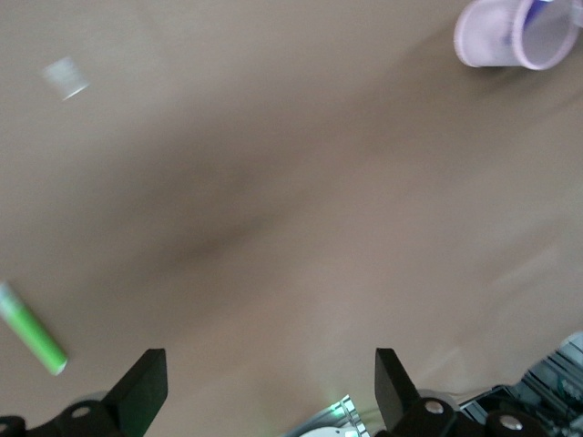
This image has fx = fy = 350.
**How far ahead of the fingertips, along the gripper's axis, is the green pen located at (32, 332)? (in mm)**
roughly 240mm

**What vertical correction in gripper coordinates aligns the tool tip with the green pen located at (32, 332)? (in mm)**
89mm down

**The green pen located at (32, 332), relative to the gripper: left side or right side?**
left

